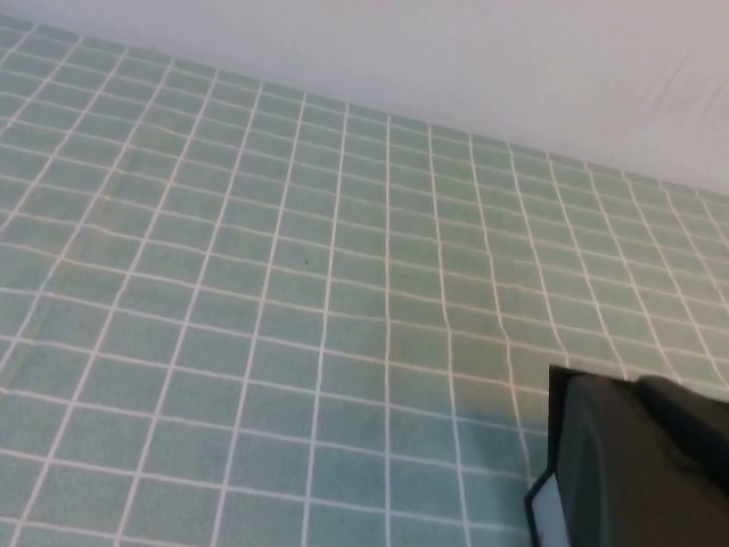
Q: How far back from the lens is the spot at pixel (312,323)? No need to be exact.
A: 0.50 metres
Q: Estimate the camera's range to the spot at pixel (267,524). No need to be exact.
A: 0.38 metres
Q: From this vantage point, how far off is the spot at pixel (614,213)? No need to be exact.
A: 0.72 metres
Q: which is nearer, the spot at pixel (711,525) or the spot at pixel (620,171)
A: The spot at pixel (711,525)
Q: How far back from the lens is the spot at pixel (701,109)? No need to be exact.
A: 0.75 metres
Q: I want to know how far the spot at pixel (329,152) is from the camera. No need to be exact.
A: 0.68 metres
